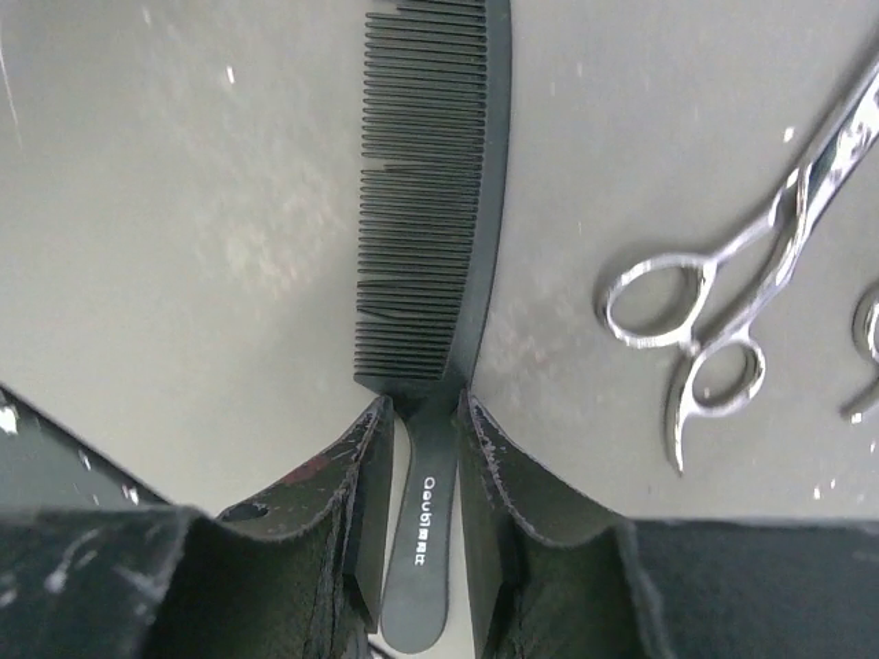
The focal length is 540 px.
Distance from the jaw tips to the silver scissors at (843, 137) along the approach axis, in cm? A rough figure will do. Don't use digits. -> Five centimetres.
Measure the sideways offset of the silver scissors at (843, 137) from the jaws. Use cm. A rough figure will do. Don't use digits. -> Right by eleven centimetres.
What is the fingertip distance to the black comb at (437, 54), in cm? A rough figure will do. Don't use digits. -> Nine centimetres.
